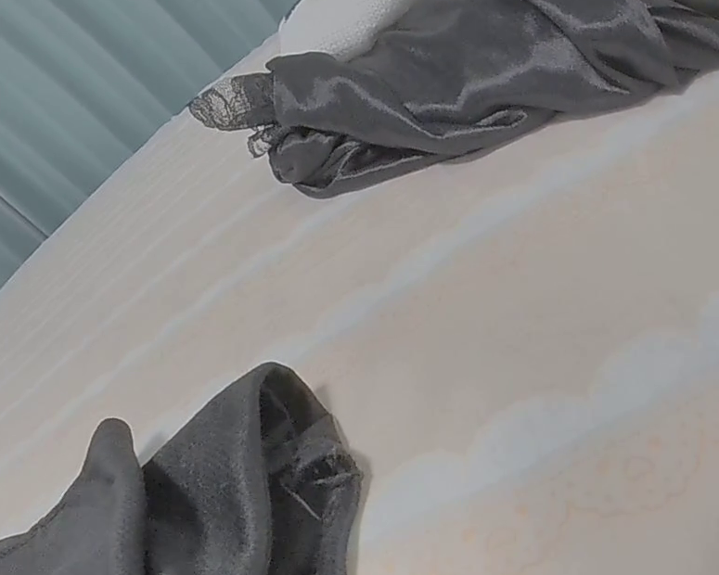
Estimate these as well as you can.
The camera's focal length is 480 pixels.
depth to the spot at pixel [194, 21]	128 cm.
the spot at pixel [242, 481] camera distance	10 cm.
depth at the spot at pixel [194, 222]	35 cm.
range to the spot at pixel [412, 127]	20 cm.
